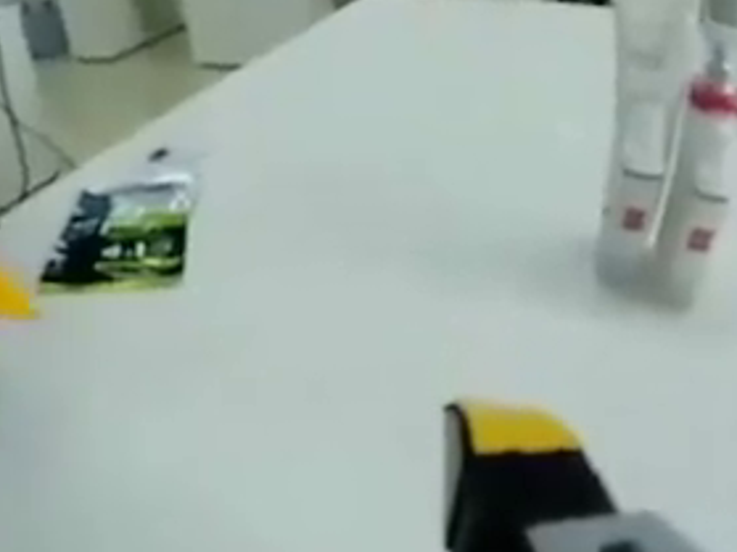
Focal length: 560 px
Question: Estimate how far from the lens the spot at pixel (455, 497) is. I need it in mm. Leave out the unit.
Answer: 91

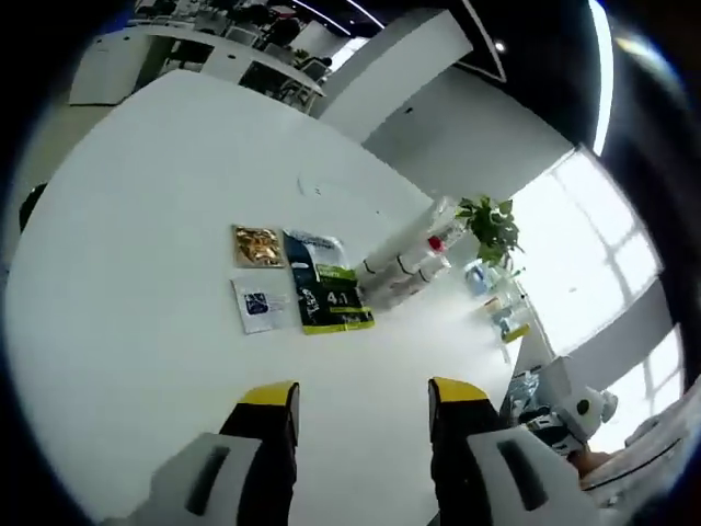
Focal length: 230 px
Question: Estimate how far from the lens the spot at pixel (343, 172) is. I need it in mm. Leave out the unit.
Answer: 584

